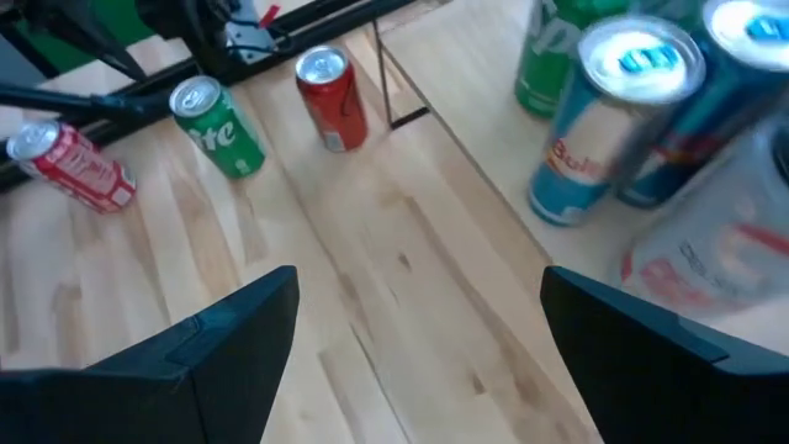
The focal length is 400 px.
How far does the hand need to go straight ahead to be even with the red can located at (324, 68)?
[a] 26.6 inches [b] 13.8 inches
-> b
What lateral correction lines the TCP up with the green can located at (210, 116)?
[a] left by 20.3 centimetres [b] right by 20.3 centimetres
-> a
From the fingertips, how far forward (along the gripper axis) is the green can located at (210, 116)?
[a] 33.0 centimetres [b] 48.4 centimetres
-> a
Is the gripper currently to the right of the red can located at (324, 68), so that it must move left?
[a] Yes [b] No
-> a
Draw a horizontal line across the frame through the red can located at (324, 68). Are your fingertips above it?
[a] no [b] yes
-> a
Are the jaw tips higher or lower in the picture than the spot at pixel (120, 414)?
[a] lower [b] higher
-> b
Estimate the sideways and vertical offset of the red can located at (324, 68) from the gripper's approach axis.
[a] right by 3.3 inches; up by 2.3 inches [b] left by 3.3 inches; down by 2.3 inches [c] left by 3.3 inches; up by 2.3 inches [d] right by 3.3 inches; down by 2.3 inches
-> c
